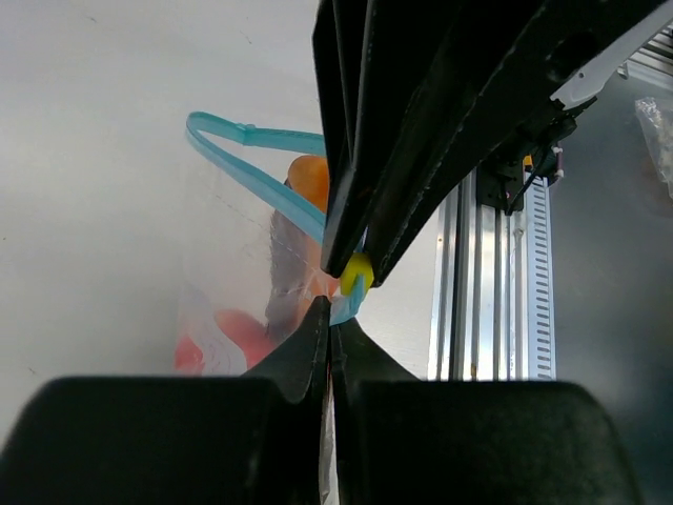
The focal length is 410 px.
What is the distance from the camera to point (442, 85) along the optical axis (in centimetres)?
9.3

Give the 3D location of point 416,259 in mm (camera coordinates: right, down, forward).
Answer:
(98, 4, 512)

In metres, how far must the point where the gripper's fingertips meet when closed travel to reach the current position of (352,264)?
0.031

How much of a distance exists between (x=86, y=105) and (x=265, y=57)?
23.1cm

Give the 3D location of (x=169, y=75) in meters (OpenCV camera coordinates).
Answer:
(-0.210, -0.226, 0.506)

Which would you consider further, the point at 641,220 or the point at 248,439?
the point at 641,220

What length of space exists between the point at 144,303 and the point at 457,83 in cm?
40.4

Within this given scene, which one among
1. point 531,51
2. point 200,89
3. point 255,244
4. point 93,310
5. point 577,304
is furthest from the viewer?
point 577,304

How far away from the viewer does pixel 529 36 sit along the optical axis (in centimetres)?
7.4

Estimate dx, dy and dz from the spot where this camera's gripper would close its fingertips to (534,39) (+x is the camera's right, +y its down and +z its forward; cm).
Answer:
(3.8, -5.9, -7.5)

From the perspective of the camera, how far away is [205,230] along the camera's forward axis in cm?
45.5

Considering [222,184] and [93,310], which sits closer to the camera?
[93,310]

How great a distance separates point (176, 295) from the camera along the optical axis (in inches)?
16.75

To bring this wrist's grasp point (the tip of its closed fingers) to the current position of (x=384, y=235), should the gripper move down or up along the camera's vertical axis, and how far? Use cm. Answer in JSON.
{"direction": "up", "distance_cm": 2.5}

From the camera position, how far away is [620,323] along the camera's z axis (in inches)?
21.97

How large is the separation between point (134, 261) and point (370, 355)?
15.72 inches

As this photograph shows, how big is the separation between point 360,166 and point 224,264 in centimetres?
37.6

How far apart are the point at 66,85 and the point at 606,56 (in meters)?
0.575

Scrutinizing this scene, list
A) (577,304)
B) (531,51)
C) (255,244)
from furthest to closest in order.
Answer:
(577,304)
(255,244)
(531,51)

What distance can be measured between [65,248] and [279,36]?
39.1 centimetres

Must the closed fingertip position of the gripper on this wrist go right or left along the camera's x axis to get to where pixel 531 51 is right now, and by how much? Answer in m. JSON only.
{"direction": "right", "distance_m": 0.038}

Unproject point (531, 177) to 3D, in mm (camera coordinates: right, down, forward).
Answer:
(254, -104, 535)

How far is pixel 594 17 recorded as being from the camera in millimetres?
71

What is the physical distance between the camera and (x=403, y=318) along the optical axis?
48.2cm

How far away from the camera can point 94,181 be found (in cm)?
44.1

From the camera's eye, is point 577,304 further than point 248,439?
Yes

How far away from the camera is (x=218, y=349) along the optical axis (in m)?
0.418
